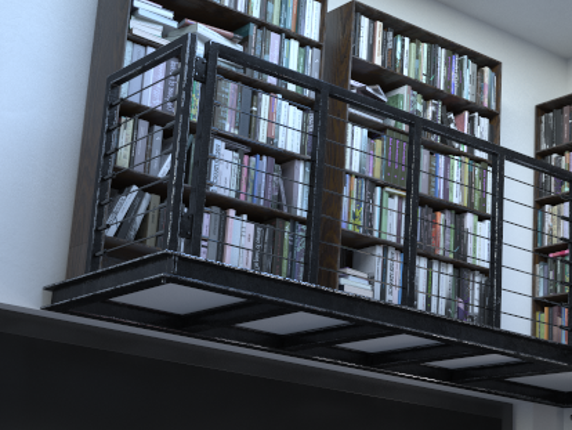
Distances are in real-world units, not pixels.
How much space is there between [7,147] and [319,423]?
1996 millimetres

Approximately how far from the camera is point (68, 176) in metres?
5.16

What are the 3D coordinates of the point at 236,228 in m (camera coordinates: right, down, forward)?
(-0.21, 0.06, 5.31)

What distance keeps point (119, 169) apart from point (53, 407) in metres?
1.01

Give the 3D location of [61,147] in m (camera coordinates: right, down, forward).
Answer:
(-0.93, -0.28, 5.16)

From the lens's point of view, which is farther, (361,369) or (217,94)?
(361,369)

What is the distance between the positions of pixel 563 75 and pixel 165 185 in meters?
3.11

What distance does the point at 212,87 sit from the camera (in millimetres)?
4527

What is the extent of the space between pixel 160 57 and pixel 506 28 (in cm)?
293

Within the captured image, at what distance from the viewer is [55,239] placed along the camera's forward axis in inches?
200

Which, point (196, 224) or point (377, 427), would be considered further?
point (377, 427)

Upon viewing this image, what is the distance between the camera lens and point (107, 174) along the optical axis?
190 inches

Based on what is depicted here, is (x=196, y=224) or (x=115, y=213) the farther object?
(x=115, y=213)

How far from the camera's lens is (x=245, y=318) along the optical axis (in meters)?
4.93

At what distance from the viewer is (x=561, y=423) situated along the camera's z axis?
22.0 feet

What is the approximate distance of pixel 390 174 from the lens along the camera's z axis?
5.88 metres

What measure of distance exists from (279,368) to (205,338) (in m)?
0.56

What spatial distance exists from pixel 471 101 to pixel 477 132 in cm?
16

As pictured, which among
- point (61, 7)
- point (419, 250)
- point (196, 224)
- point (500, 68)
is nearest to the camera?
point (196, 224)

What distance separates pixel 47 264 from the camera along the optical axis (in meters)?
5.02

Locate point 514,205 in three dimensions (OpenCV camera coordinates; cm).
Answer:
(128, -5, 681)

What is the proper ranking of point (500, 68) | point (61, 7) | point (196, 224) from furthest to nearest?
point (500, 68) > point (61, 7) > point (196, 224)

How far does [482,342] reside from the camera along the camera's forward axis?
5.15m
